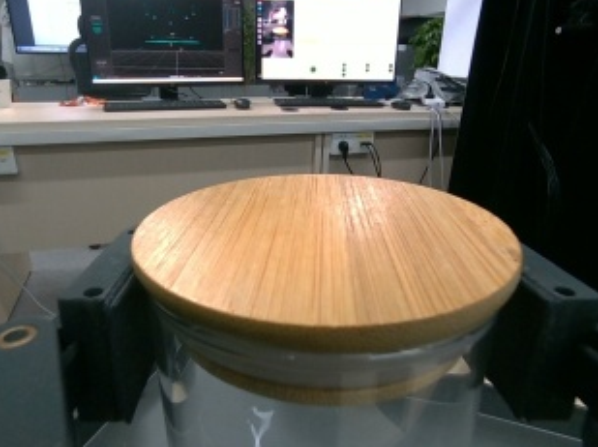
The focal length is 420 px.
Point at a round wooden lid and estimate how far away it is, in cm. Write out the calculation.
Location: (341, 264)
Endpoints: (134, 263), (521, 263)
Size in the image = 521 − 134 = 387 px
Actual size ≈ 6.6 cm
Distance = focal length × actual size ÷ size in the image = 420 × 6.6 ÷ 387 = 7.2 cm
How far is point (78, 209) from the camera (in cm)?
132.7
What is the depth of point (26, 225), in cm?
130.1
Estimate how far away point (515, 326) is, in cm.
7.8
